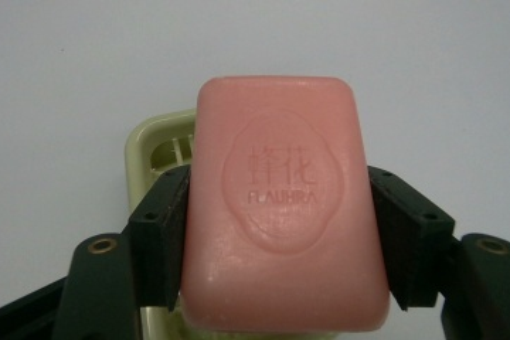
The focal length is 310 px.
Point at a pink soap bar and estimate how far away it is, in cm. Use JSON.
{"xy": [285, 275], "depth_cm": 7.3}
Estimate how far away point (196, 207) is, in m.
0.082
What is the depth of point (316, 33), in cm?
24.0
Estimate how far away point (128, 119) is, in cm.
19.8
